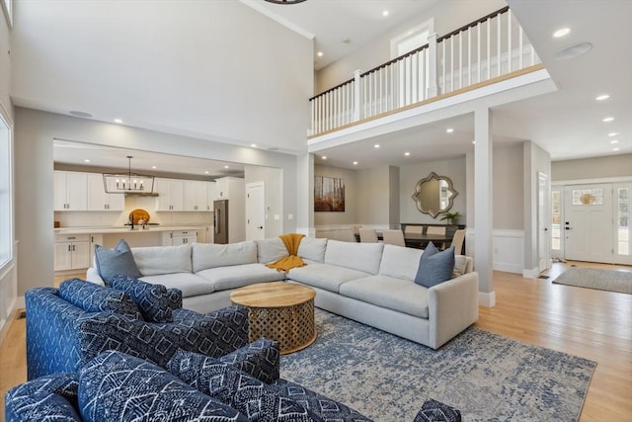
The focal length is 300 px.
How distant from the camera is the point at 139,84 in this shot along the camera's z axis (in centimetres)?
429

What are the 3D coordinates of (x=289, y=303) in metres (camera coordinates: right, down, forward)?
(-0.24, 0.85, 2.72)

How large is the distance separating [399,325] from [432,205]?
18.3 ft

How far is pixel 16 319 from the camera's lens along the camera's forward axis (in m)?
3.47

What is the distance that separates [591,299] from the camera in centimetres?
424

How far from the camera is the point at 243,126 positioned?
5.43 metres

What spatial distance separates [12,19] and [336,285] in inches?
191

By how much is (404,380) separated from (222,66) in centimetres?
529

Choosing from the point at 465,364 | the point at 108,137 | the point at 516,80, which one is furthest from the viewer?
the point at 108,137

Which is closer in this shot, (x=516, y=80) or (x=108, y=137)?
(x=516, y=80)

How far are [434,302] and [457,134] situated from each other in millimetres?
3710

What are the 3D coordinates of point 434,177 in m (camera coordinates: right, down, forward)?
(3.12, -0.89, 7.85)

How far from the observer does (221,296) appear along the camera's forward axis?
3562 millimetres

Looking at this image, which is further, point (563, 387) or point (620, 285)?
point (620, 285)

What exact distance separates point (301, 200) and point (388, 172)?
118 inches

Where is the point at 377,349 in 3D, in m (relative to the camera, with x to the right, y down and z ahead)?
(0.57, 1.27, 2.73)

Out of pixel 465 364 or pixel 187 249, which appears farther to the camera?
pixel 187 249

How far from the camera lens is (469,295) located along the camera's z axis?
3150mm

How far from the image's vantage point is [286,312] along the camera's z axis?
2.73m

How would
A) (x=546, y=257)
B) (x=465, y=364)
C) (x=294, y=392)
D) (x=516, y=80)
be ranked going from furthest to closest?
(x=546, y=257) → (x=516, y=80) → (x=465, y=364) → (x=294, y=392)

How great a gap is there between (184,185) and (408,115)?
6.83 m

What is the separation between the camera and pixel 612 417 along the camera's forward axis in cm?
186

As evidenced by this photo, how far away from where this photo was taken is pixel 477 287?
332cm
